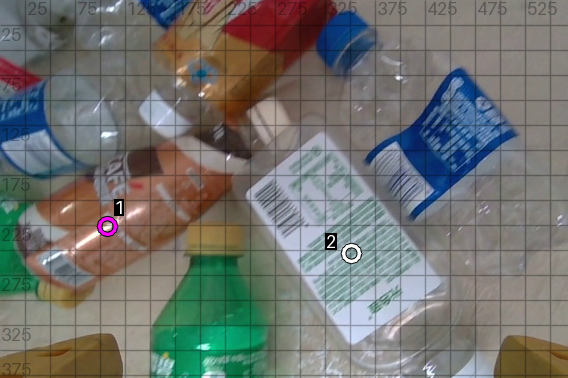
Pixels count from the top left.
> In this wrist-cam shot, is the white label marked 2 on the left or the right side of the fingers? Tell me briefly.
Right, I think.
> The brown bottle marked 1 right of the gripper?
no
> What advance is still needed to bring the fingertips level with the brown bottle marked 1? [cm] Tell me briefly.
10.5 centimeters.
